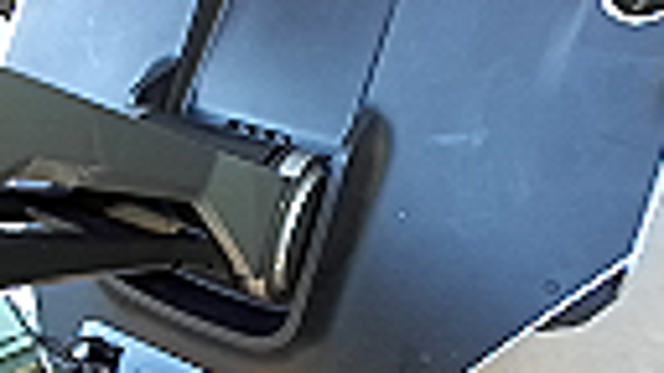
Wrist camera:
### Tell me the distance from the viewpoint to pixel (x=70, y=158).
about 17.1 centimetres

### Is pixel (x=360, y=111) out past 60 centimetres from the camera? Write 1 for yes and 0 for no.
0

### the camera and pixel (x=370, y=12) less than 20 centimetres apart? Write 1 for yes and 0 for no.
0

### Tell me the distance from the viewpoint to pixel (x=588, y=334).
about 58.0 centimetres

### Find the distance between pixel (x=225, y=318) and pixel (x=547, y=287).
about 26.6 centimetres

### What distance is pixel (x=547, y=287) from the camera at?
about 37.5 centimetres

